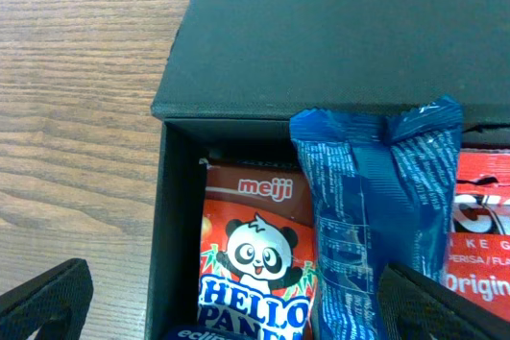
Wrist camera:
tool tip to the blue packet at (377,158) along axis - 2.3 centimetres.
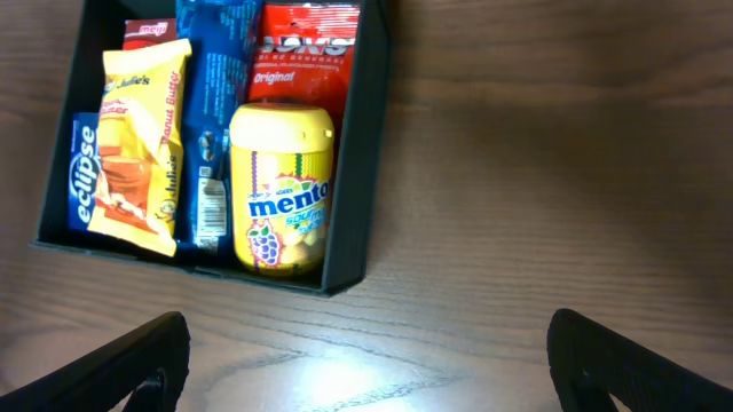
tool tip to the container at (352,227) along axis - 12.0 centimetres.
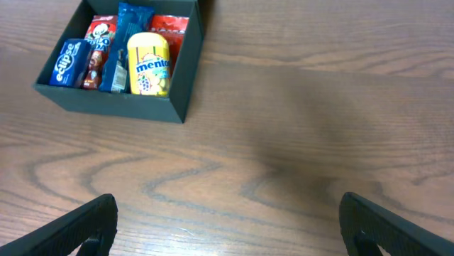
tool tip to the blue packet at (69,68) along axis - 25.7 centimetres.
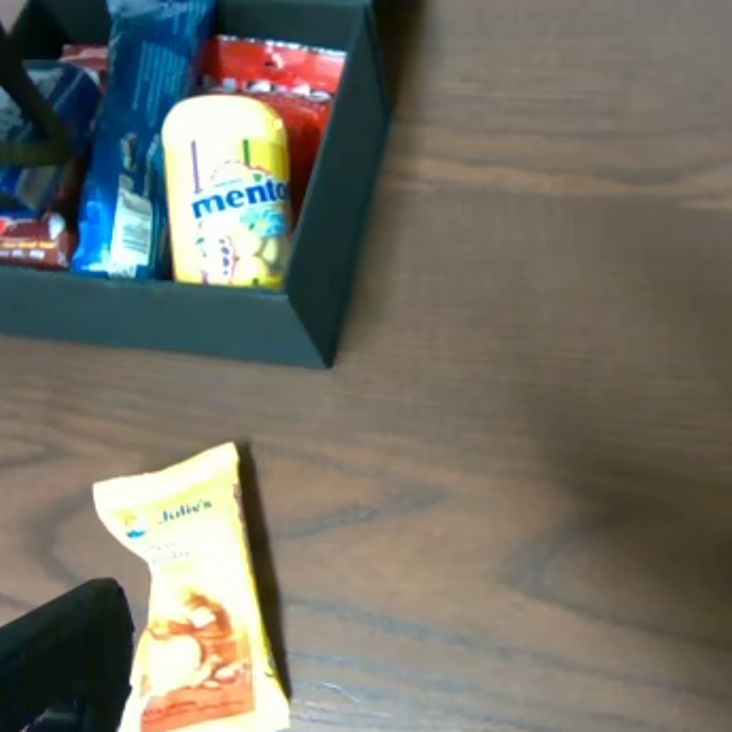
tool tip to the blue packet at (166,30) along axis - 31.4 centimetres.
